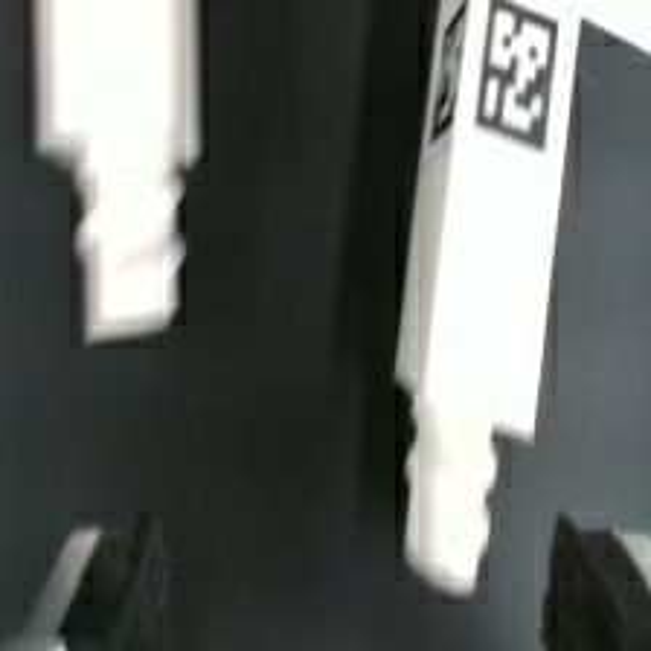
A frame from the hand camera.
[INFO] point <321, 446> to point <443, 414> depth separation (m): 0.020
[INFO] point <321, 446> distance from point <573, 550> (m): 0.080
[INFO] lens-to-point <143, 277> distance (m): 0.121
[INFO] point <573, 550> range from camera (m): 0.077
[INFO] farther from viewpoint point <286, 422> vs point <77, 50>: point <286, 422>
